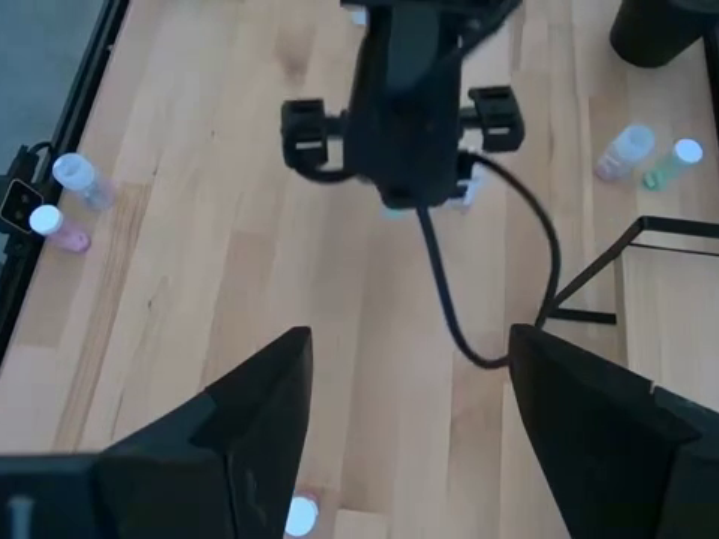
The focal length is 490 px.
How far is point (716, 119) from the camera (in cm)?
56.0
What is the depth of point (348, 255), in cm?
49.5
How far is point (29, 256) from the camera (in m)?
0.48
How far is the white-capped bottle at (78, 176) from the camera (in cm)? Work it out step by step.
Physical size ≈ 6.8 cm
Opposite edges: (59, 157), (109, 207)
Size in the image = √((109 - 59)² + (207 - 157)²) = 71 px
Depth = focal length × physical size / size in the image = 490 × 6.8 / 71 = 46.9 cm
